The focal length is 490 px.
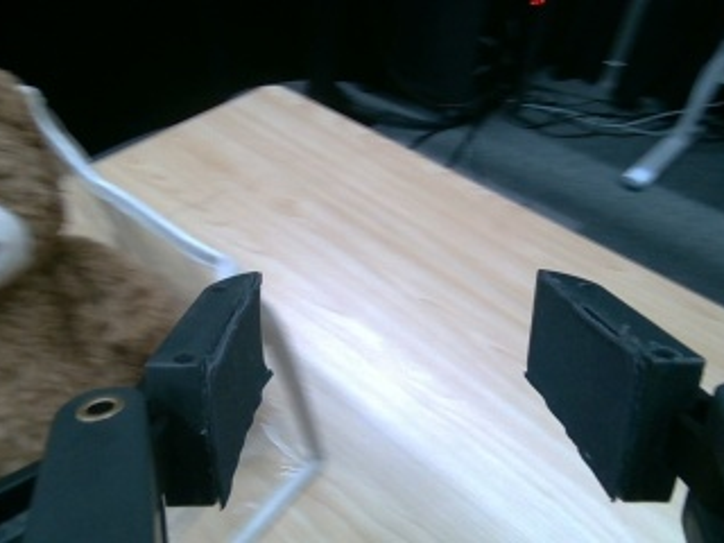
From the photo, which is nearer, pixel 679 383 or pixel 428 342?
pixel 679 383

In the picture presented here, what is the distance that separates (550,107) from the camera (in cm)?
200.1

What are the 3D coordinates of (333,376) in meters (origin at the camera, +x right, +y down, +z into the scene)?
(-0.023, 0.086, 0.401)

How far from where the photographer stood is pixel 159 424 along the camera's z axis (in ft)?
0.219

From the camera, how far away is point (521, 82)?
5.927ft

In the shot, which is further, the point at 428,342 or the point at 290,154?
the point at 290,154

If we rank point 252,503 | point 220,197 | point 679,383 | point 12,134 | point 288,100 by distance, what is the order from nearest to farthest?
point 679,383 < point 12,134 < point 252,503 < point 220,197 < point 288,100

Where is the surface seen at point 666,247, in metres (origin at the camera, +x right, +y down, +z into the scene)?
(0.904, -0.071, 1.469)

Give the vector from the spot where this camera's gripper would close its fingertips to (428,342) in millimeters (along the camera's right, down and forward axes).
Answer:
(50, 55, 314)

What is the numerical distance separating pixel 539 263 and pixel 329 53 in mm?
1414

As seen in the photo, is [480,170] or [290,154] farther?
[480,170]

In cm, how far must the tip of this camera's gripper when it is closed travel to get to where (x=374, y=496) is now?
27.0

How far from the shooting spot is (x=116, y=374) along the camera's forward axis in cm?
28.3

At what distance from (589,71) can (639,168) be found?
66.1cm

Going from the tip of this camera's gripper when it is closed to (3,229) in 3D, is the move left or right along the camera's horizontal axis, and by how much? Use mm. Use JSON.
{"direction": "left", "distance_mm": 186}

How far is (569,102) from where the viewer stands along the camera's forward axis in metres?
2.042

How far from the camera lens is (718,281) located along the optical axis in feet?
4.533

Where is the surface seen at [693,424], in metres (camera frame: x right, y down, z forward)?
(0.046, 0.021, 0.068)

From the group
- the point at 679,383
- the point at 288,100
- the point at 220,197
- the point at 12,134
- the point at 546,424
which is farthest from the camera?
the point at 288,100

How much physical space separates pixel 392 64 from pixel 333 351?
1559 mm

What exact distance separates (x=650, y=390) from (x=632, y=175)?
1.832 meters

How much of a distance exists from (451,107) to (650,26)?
80.4 centimetres

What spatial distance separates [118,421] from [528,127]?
6.679 feet

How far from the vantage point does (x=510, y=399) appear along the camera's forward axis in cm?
39.2

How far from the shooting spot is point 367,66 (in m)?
1.795

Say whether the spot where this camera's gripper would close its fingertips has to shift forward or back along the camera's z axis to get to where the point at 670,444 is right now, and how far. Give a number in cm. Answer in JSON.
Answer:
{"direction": "back", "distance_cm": 4.1}

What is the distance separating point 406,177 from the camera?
587mm
